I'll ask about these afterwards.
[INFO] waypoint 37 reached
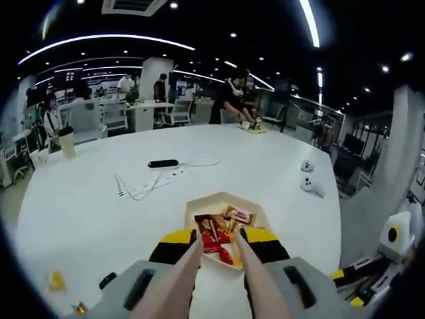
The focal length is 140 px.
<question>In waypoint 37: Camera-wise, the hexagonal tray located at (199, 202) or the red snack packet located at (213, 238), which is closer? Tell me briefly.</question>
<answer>The red snack packet, I think.</answer>
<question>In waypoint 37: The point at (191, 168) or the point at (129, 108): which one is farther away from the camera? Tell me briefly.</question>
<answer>The point at (129, 108), I'd say.</answer>
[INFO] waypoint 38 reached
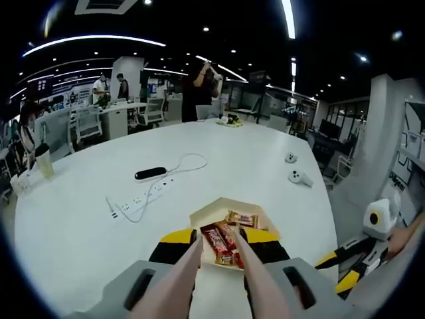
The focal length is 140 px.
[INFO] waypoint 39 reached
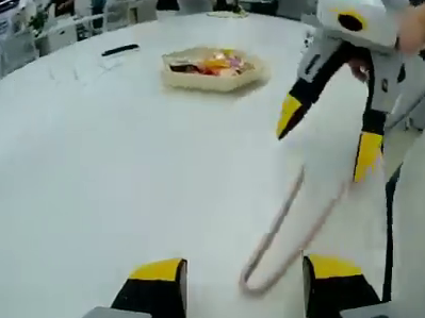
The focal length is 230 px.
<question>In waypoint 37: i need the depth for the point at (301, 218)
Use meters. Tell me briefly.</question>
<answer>0.354 metres or so.</answer>
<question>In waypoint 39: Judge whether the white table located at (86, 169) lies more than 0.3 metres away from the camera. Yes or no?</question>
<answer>No</answer>
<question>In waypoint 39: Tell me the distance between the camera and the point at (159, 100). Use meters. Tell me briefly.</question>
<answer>It's roughly 0.343 metres from the lens.</answer>
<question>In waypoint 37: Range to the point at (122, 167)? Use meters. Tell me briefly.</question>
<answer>I'd say 0.449 metres.</answer>
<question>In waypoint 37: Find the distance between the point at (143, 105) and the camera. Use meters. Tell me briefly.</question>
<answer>Looks like 2.423 metres.</answer>
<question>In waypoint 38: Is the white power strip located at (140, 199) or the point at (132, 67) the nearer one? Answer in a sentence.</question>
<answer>The white power strip located at (140, 199) is the nearer one.</answer>
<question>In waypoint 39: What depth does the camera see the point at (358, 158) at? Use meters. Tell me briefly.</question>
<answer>0.175 metres.</answer>
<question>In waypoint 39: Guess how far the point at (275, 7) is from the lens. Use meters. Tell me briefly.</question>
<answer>Estimated at 1.823 metres.</answer>
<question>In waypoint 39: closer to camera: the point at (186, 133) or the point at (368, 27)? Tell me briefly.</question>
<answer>Should be the point at (368, 27).</answer>
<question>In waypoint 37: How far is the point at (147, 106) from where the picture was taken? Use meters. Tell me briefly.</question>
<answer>It's 2.326 metres away.</answer>
